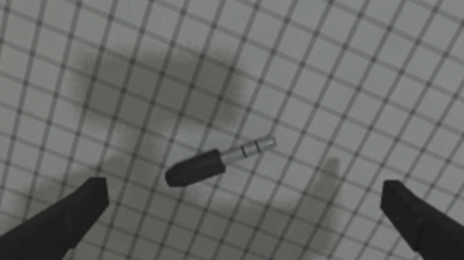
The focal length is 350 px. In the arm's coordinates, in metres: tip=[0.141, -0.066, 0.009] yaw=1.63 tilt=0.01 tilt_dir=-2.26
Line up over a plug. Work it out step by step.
Plug: at (213, 163)
Where the gripper would land: (246, 149)
Gap right in the picture: about -0.016 m
Gap up in the picture: about -0.007 m
Picture right, in the arm's axes = (cos(yaw), sin(yaw)) = (cos(1.63), sin(1.63)) = (-0.059, 0.998)
Picture up, in the arm's axes = (-sin(yaw), cos(yaw)) = (-0.998, -0.059)
Move = gap right * picture right + gap up * picture up = -0.016 * (-0.059, 0.998) + (-0.007) * (-0.998, -0.059) = (0.008, -0.016) m
Target = tip + move = (0.141, -0.066) + (0.008, -0.016) = (0.149, -0.082) m
Length of the move = sqrt(0.008^2 + (-0.016)^2) = 0.018 m
Already lined up (within 0.02 m)? 0.018 < 0.02, so yes
